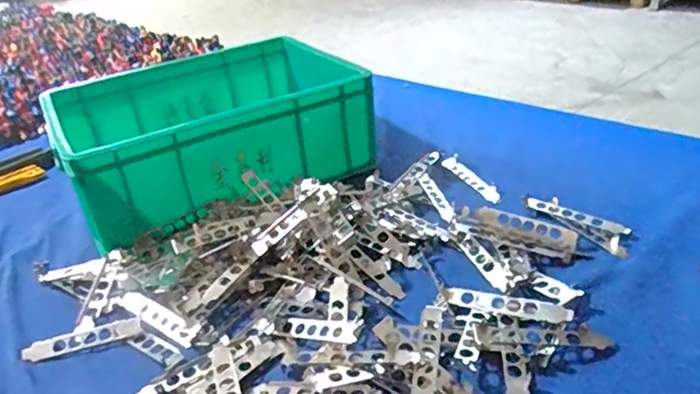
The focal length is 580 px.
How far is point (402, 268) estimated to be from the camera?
0.65m

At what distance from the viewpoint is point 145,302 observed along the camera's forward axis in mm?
629

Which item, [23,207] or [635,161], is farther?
[23,207]

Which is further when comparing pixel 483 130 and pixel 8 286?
pixel 483 130

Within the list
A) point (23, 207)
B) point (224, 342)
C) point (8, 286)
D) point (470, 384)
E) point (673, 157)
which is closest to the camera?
point (470, 384)

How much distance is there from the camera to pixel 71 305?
64.6 centimetres

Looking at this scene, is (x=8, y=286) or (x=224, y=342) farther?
(x=8, y=286)

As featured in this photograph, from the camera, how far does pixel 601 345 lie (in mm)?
507

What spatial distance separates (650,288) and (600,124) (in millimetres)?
386

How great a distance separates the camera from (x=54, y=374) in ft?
1.84

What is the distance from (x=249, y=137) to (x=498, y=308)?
1.259 ft

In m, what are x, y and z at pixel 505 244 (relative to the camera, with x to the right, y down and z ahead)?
(0.171, 0.052, 0.639)

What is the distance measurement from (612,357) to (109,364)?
46.2 centimetres

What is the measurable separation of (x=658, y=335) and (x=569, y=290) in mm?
83

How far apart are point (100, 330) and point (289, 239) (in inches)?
8.56

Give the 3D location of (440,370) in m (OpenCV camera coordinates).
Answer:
(0.076, 0.146, 0.491)

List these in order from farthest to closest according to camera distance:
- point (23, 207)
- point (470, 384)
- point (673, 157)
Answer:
point (23, 207) → point (673, 157) → point (470, 384)

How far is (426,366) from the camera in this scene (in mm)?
493

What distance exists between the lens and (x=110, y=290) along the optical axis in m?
0.65

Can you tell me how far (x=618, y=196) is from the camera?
0.72 metres

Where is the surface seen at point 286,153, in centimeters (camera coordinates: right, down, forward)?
(-8.6, -5.9, 79.0)

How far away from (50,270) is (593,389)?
24.14 inches

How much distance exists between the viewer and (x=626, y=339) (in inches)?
20.06
